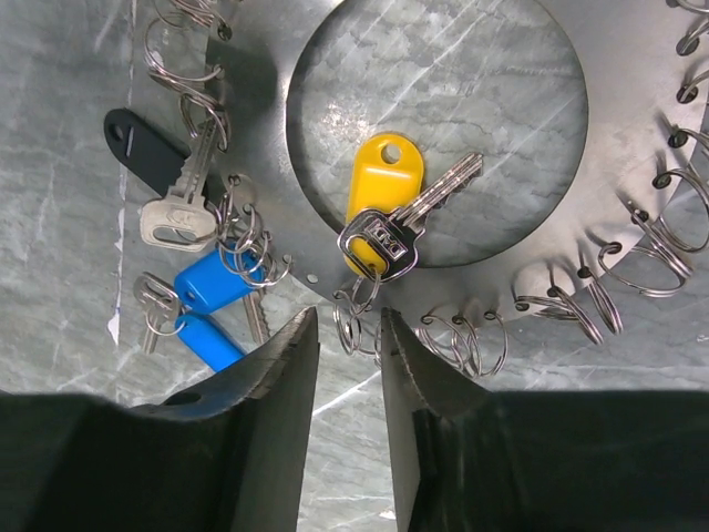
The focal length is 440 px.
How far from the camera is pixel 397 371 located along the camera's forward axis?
0.093 metres

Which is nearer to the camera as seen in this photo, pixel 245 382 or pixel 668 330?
pixel 245 382

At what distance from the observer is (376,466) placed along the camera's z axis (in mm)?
221

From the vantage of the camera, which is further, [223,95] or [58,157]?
[58,157]

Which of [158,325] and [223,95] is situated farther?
[158,325]

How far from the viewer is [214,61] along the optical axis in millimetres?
132

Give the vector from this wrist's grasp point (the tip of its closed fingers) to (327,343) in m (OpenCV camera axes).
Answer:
(-0.010, 0.015, 0.037)

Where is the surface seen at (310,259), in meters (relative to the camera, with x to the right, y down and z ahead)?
(-0.020, -0.001, 0.165)

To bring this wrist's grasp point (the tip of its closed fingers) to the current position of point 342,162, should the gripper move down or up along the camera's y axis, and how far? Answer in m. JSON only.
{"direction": "up", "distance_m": 0.052}

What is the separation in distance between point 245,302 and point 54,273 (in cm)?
10.4

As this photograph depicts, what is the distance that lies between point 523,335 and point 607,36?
0.097m

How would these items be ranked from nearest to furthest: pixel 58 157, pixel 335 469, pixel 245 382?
pixel 245 382
pixel 58 157
pixel 335 469

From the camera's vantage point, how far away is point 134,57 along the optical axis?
143 mm

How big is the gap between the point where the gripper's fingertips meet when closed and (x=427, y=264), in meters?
0.034

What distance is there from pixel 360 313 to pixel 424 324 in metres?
0.025

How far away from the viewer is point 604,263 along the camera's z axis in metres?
0.136

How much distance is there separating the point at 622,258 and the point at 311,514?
0.756 feet

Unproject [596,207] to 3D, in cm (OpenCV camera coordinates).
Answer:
(6.9, -1.7, 12.8)

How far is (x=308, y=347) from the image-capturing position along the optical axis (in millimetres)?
123

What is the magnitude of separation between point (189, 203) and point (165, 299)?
6.6 centimetres

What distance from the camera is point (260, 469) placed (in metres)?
0.071

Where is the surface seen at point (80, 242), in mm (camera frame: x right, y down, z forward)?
(-128, -10, 195)

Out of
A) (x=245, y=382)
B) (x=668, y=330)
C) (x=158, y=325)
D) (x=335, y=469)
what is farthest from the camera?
(x=335, y=469)

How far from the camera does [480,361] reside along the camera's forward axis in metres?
0.168

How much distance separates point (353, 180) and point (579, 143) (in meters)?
0.067

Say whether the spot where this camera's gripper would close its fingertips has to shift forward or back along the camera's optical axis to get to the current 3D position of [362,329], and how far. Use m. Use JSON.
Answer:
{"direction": "forward", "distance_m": 0.028}

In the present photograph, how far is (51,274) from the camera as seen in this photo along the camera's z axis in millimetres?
212
